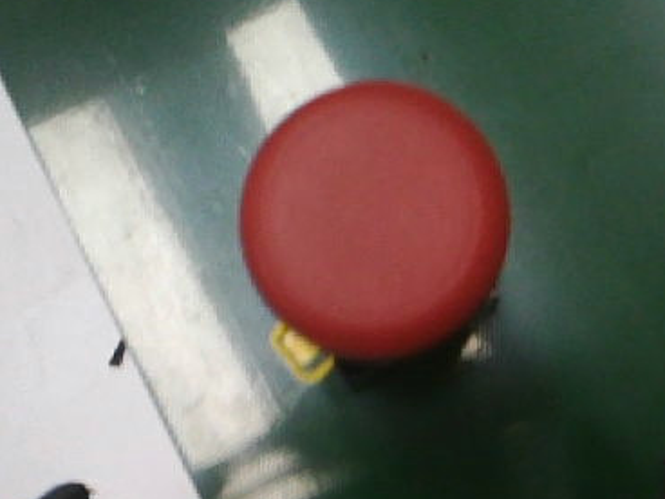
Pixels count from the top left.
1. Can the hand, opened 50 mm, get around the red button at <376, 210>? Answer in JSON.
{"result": true}
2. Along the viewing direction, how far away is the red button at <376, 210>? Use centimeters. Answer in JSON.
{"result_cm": 8.2}
